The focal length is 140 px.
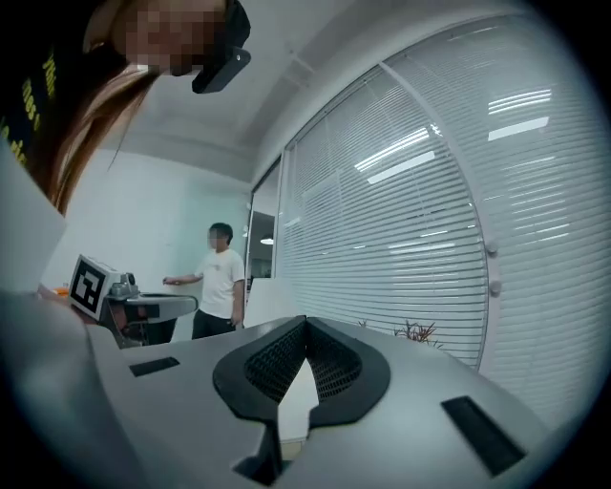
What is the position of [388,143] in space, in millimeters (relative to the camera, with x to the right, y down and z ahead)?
(348, -425, 497)

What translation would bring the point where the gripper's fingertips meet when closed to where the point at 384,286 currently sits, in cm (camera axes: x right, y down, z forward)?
(27.6, 9.7, 34.8)

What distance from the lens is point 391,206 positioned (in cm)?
47.1

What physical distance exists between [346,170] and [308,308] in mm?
744

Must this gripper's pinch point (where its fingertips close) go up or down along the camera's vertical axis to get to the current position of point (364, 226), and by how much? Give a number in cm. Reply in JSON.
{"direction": "up", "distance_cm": 11.8}

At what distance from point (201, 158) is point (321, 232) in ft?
6.92

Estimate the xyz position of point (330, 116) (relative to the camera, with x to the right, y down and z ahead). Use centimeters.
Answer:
(17.3, -90.7, 83.7)

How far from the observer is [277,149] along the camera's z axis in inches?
52.69

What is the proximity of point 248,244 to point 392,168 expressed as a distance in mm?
1699

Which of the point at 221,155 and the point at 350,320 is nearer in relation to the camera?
the point at 350,320

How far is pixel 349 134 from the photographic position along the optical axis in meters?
0.68

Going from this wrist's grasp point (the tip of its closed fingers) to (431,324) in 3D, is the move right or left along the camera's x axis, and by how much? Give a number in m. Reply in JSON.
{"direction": "right", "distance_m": 0.371}

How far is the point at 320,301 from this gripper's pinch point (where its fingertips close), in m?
0.62

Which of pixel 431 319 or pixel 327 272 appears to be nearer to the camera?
pixel 431 319

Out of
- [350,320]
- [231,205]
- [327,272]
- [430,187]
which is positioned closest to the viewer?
[430,187]

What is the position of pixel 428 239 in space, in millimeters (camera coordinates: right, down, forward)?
(371, -11, 364)

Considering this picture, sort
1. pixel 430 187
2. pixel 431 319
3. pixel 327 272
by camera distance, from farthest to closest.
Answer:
pixel 327 272 > pixel 430 187 > pixel 431 319

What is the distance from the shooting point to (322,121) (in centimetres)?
91.0

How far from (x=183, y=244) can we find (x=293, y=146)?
155.7cm

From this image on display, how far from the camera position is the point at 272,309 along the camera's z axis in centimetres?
46.6

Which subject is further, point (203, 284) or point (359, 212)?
point (203, 284)

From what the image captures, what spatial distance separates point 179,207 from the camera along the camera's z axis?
131.7cm

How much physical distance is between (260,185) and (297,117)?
0.93 m

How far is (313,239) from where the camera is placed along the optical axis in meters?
0.78

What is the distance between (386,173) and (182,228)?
75.23 inches

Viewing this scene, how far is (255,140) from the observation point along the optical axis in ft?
6.60

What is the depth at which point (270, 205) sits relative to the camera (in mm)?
2073
